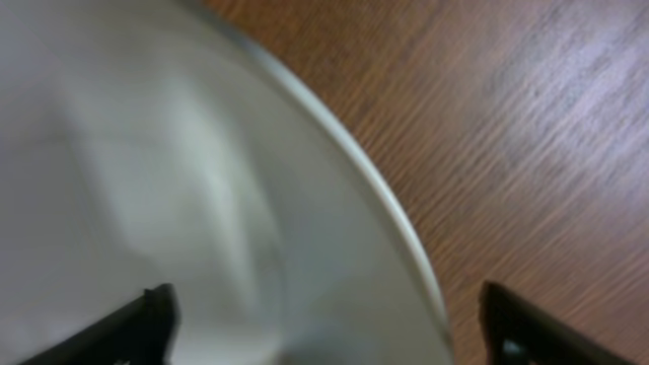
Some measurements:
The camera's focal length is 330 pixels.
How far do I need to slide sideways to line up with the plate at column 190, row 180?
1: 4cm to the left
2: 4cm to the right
1
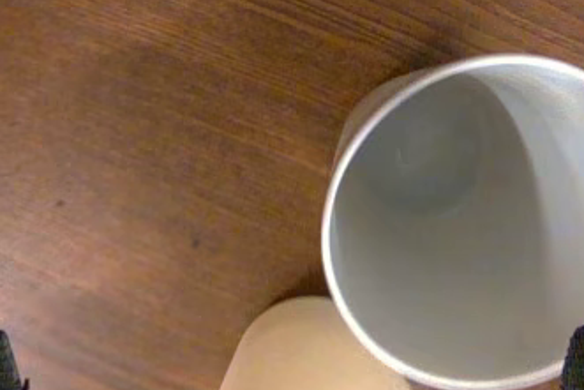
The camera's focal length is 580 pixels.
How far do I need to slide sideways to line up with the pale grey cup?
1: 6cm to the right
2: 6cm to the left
1
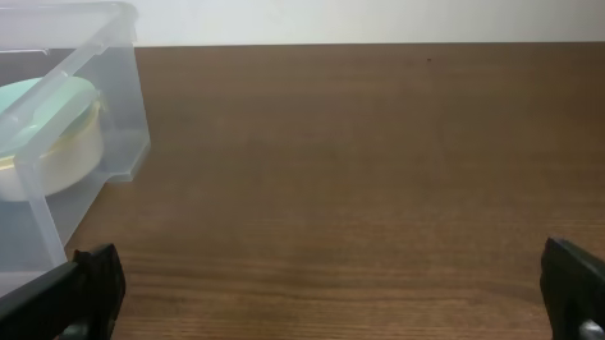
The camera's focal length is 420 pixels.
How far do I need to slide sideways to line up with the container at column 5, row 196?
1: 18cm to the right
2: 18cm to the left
2
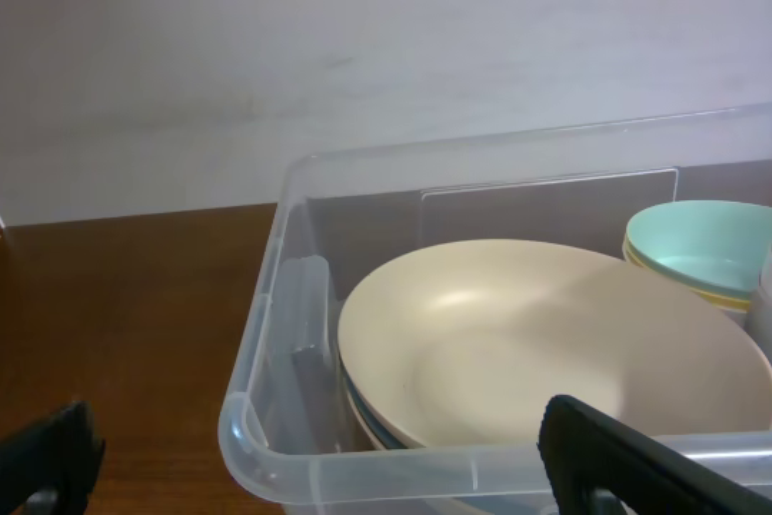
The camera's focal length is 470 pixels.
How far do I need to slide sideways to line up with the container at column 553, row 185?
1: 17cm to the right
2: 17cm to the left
1
